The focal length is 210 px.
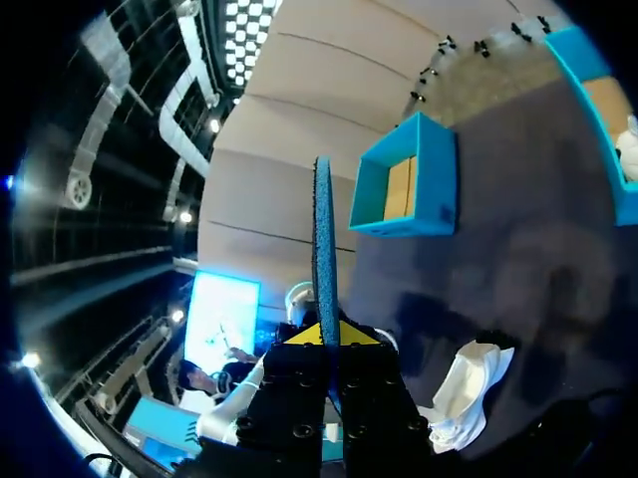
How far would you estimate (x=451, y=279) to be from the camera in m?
0.442

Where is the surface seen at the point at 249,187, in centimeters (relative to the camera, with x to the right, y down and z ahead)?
(-73.3, -50.6, 169.8)

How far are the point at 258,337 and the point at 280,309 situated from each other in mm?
413

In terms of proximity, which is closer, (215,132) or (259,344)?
(259,344)

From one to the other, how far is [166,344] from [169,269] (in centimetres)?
218.1

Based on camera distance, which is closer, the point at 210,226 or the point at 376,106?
the point at 210,226

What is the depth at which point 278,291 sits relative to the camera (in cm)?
203.2

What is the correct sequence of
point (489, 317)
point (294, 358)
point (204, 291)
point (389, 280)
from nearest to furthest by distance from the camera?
point (294, 358) < point (489, 317) < point (389, 280) < point (204, 291)

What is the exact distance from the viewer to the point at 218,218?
1.715 meters

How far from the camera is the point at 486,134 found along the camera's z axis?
36.2 cm

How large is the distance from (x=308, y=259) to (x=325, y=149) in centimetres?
106.1

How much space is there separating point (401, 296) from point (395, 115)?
2.210 meters

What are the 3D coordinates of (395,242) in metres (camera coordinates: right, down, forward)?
(0.215, -0.010, 0.707)

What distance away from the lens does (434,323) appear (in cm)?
46.0

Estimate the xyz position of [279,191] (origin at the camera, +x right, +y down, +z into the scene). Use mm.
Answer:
(-471, -472, 1769)

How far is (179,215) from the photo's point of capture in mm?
4647

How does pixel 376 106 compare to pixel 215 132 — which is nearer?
pixel 376 106

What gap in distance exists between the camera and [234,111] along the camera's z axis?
159.8 cm

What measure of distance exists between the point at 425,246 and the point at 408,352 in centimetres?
30.7

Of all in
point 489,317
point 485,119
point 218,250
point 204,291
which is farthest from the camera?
point 218,250

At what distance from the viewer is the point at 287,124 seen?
1752mm

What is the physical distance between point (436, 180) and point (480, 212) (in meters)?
0.130

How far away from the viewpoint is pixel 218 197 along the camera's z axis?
1.661 metres
